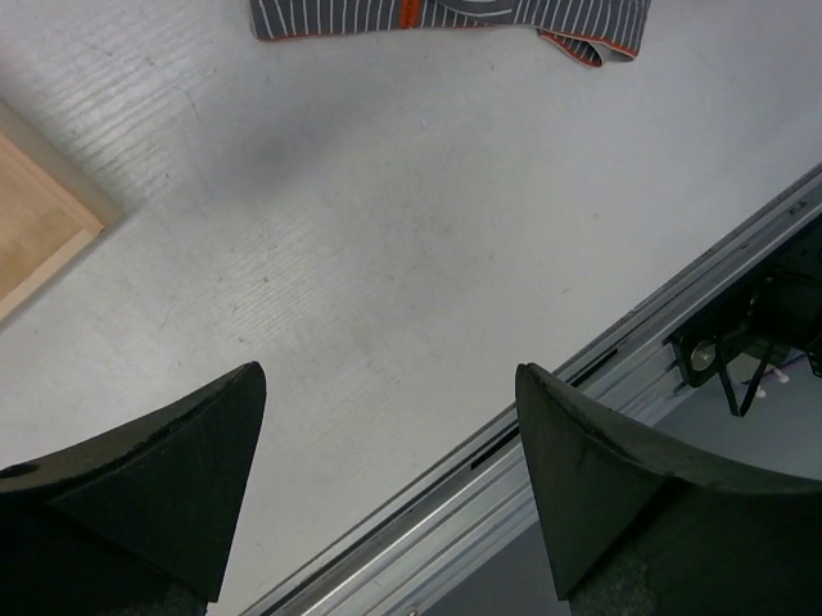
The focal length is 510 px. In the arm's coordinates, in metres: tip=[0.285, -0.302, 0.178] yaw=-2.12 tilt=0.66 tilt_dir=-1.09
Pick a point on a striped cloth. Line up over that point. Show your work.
Striped cloth: pixel (595, 31)
Where the gripper would land: (302, 252)
Offset right in the picture ≈ 0.177 m
Offset up in the picture ≈ 0.124 m
Picture right, in the arm's axes = (cos(yaw), sin(yaw)) = (cos(-2.12), sin(-2.12)) = (-0.522, -0.853)
Picture up, in the arm's axes = (-sin(yaw), cos(yaw)) = (0.853, -0.522)
Move = offset right × picture right + offset up × picture up = 0.177 × (-0.522, -0.853) + 0.124 × (0.853, -0.522) = (0.013, -0.216) m
Target = tip + move = (0.285, -0.302) + (0.013, -0.216) = (0.298, -0.518) m
Distance to move = √(0.013² + (-0.216)²) = 0.216 m
Lined up before moving (within 0.02 m)? 0.216 ≥ 0.02, so no
